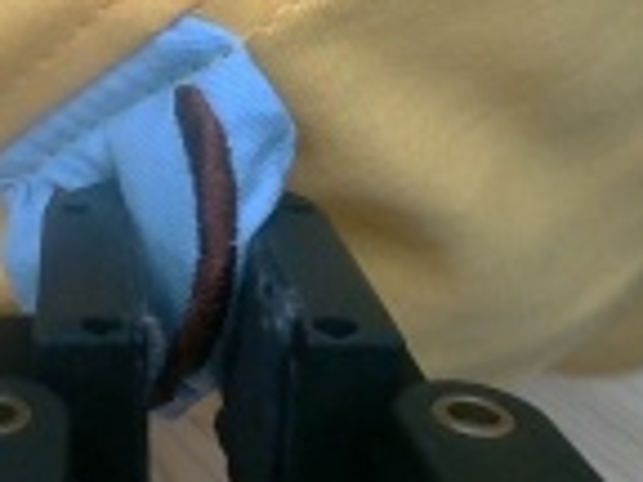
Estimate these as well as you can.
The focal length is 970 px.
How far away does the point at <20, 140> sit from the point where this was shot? 0.101 meters.
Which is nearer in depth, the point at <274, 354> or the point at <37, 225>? The point at <274, 354>.
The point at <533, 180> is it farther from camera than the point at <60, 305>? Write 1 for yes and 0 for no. 1
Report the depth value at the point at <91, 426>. 0.077 meters.
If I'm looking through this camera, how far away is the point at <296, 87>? 0.100 meters.
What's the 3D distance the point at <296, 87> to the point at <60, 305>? 0.035 meters.
